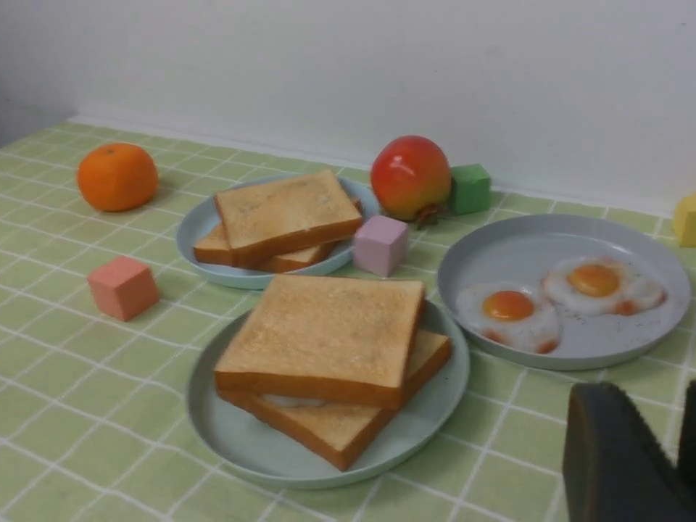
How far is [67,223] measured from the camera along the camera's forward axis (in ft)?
2.385

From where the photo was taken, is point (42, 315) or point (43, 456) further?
point (42, 315)

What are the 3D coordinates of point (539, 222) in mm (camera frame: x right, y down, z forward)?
(169, -34, 575)

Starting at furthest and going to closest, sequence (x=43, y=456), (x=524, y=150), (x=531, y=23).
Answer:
1. (x=524, y=150)
2. (x=531, y=23)
3. (x=43, y=456)

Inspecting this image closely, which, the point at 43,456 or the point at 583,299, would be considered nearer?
the point at 43,456

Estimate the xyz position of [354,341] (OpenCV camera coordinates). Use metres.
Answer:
(0.004, 0.052, 0.425)

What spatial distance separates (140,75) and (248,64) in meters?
0.191

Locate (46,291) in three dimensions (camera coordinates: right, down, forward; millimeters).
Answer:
(-272, 28, 617)

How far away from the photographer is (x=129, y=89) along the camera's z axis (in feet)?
2.966

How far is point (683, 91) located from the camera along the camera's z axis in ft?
1.737

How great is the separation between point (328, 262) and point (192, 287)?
12.4cm

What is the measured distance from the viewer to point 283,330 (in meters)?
0.442

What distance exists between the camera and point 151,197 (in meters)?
0.732

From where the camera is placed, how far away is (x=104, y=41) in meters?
0.877

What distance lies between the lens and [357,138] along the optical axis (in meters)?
0.742

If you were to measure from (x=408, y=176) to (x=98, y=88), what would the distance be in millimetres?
555

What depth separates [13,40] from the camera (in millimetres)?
980

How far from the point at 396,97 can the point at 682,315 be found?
0.363 metres

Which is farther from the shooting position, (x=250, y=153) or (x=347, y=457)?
(x=250, y=153)

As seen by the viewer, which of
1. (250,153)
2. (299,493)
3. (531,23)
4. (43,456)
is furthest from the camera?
(250,153)

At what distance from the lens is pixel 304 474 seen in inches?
15.59

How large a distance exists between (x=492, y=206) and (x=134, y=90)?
526 mm

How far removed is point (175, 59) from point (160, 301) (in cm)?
38.4
